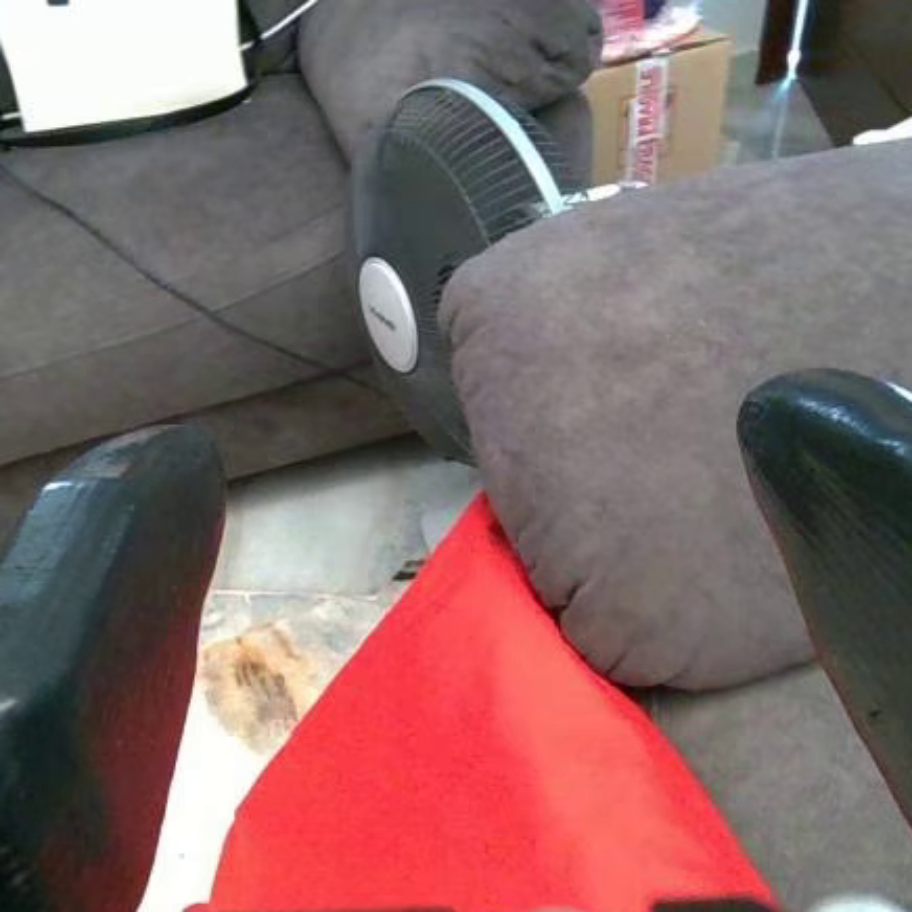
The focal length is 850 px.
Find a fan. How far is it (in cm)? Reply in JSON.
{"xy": [459, 168], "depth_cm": 64.8}
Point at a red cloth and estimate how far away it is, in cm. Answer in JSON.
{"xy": [469, 774], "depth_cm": 39.2}
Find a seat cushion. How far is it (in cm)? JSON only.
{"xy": [139, 281], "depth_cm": 88.7}
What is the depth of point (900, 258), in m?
0.41
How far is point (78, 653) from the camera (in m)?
0.06
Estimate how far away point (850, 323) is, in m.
0.39
